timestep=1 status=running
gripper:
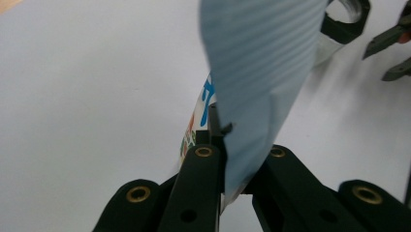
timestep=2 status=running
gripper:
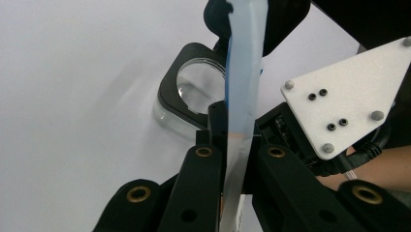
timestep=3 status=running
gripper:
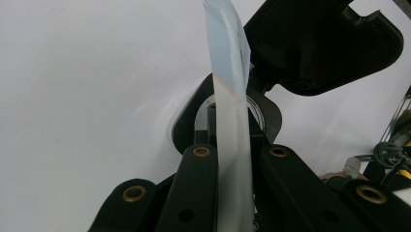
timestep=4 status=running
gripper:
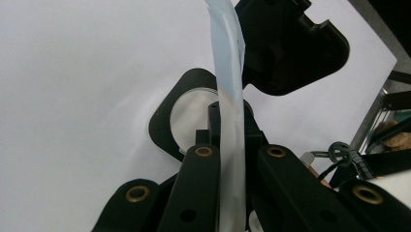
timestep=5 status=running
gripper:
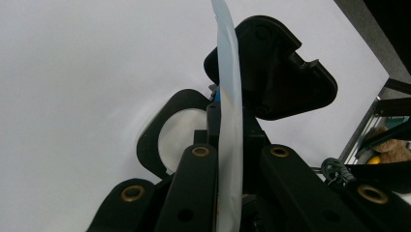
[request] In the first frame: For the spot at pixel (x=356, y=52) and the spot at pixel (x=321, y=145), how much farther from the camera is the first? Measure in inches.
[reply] It's 2.7 inches farther away.
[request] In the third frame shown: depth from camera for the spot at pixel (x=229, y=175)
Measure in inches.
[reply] Somewhere near 3.0 inches.
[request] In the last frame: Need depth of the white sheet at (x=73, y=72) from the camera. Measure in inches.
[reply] The camera is 8.5 inches from the white sheet at (x=73, y=72).
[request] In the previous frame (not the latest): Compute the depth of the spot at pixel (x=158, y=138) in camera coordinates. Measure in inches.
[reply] Its depth is about 6.2 inches.
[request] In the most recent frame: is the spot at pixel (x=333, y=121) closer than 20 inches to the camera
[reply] Yes
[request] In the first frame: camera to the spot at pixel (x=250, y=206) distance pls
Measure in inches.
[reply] It's 8.5 inches away.
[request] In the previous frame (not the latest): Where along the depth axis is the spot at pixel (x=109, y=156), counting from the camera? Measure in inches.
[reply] The spot at pixel (x=109, y=156) sits about 8.7 inches away.
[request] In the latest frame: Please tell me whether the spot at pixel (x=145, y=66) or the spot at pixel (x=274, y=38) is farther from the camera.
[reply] The more distant is the spot at pixel (x=145, y=66).
